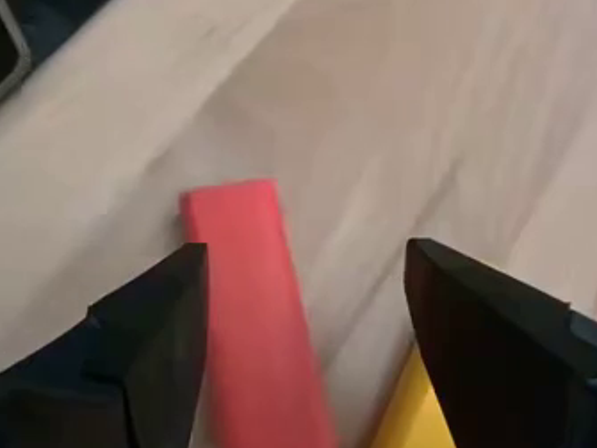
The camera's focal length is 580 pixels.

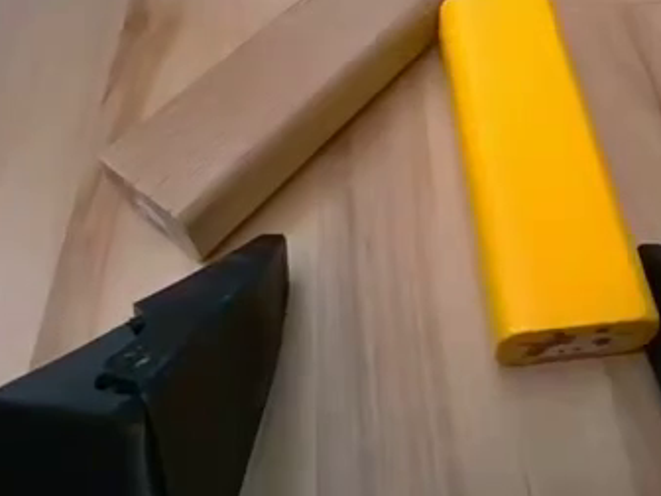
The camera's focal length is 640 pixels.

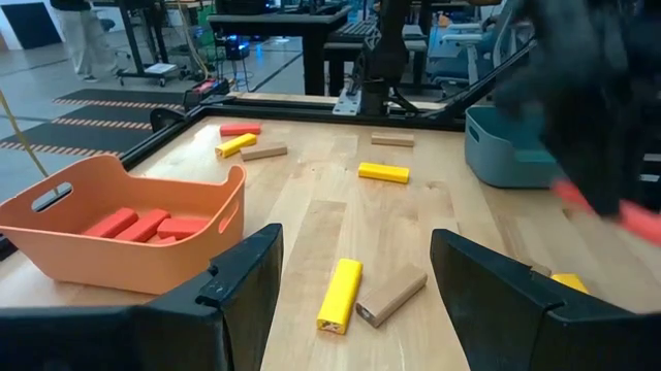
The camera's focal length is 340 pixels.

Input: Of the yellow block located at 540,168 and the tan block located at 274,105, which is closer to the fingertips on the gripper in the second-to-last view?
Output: The yellow block
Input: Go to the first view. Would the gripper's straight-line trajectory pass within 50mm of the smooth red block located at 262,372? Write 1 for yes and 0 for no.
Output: 1
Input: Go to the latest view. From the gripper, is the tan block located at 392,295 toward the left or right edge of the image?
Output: Right
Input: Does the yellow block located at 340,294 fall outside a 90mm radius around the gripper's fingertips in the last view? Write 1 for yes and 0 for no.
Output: 1
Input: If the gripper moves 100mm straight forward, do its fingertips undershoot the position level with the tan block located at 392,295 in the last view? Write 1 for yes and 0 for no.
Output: 1
